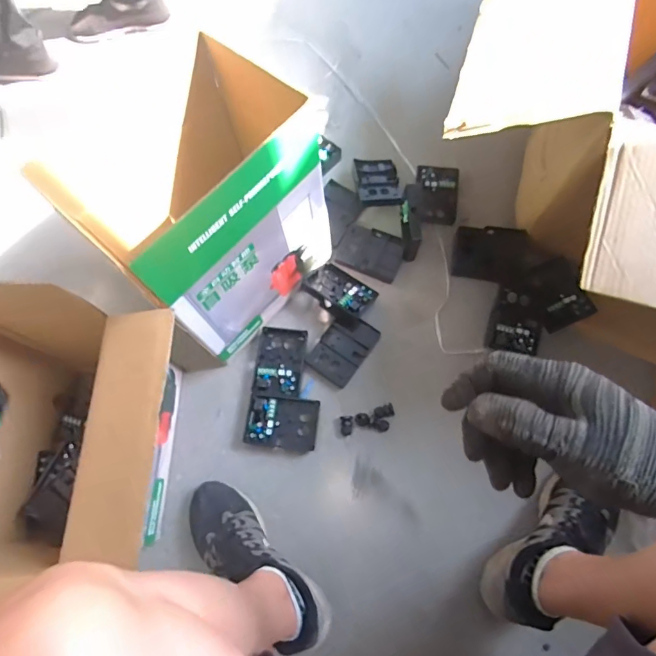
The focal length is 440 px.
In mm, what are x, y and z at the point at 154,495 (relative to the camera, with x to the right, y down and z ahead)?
(-278, 268, 712)

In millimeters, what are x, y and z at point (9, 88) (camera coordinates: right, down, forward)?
(-729, -548, 1017)

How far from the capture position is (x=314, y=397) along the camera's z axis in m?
0.792

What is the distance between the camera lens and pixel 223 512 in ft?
2.260

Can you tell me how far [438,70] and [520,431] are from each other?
1.055 meters

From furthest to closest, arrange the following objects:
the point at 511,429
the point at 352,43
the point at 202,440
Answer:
the point at 352,43, the point at 202,440, the point at 511,429

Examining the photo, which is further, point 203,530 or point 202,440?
point 202,440

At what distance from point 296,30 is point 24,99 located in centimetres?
65.2

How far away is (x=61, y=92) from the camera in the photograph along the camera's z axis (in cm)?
104.4

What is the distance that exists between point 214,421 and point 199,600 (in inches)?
17.42

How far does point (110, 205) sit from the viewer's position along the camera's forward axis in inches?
44.74

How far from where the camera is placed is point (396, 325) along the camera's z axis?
82.2 cm

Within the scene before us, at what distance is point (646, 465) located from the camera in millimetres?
241

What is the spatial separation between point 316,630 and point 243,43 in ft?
3.959

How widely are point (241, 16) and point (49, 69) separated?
18.40 inches

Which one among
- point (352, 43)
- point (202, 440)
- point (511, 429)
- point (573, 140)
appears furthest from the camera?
point (352, 43)

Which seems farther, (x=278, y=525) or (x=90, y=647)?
(x=278, y=525)

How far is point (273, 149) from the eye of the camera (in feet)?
1.739

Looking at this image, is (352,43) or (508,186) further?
(352,43)

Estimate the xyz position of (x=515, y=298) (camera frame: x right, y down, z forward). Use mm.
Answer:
(339, -53, 805)

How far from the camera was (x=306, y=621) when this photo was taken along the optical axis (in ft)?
1.973

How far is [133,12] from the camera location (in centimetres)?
101.9

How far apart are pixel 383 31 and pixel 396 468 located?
1010mm
